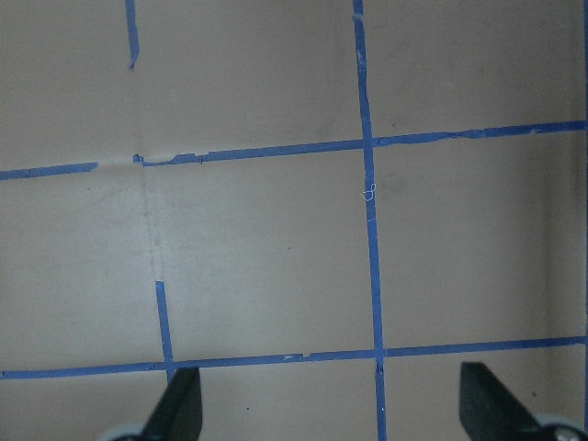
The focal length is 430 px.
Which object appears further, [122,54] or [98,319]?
[98,319]

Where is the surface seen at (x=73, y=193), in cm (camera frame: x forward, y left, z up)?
(48.3, 25.1, 3.2)

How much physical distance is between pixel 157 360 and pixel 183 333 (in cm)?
4.7

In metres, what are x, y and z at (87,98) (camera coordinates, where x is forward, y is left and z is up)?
(0.468, 0.227, 0.135)

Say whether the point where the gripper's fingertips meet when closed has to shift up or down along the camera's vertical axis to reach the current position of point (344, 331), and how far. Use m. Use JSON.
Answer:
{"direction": "down", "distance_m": 0.069}

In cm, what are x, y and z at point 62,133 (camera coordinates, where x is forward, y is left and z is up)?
(47.4, 25.9, 9.8)

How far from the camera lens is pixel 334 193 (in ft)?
1.55

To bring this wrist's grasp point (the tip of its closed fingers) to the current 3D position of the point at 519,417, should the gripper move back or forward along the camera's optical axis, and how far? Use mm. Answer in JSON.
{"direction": "back", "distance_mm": 50}

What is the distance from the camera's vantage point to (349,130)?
1.521 feet

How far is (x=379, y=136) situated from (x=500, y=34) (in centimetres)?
16.1

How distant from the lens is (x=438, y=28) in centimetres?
44.5

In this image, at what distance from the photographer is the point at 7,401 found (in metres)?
0.52

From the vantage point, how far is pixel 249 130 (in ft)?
1.53

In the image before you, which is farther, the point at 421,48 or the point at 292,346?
the point at 292,346

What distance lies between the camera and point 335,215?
47.7 centimetres

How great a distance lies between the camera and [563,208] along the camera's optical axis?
18.44 inches

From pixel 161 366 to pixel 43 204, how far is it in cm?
23.1

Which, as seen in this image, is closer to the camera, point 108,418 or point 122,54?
point 122,54

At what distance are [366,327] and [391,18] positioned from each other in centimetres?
33.9

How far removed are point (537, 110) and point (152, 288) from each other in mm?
469

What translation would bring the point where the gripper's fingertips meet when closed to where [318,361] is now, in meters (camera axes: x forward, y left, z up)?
(0.340, -0.015, -0.106)

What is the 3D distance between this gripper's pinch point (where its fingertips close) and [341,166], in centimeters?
33.3

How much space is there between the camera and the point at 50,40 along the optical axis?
0.46m

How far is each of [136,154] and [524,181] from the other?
0.43 m

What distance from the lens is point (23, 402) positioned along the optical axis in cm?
51.8
